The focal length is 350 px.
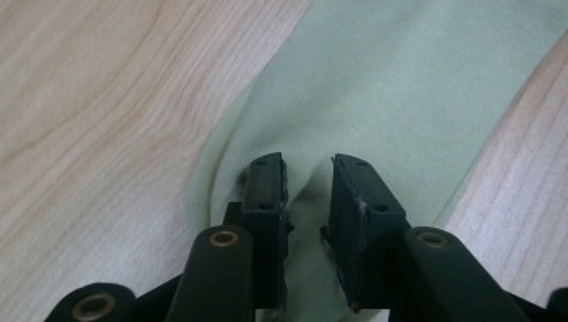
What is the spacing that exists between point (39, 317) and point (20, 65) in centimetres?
9.6

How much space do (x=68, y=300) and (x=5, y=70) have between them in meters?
0.123

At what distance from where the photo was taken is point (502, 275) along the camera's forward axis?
0.353 ft

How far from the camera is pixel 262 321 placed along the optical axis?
89 millimetres

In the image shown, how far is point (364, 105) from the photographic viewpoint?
11.0 cm

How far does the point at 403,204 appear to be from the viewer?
0.100 meters

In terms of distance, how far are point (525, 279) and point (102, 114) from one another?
0.499 ft

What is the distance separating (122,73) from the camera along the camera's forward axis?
0.437ft

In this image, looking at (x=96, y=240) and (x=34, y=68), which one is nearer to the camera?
(x=96, y=240)

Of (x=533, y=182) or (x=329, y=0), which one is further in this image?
(x=329, y=0)

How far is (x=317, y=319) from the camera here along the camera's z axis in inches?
3.52

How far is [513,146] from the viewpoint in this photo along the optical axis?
0.120 m

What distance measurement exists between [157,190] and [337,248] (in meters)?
0.066

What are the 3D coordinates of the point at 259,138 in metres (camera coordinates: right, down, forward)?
(-0.007, -0.007, 0.105)

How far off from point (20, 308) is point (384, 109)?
0.132 m

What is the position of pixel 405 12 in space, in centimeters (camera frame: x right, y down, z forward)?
(4.5, -5.6, 13.5)

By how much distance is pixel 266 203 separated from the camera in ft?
0.249

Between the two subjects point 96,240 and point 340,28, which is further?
point 340,28

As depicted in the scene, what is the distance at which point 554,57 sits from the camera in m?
0.130

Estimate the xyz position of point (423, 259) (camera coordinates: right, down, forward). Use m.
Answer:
(0.025, 0.018, 0.063)

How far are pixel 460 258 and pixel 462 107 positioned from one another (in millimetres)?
77
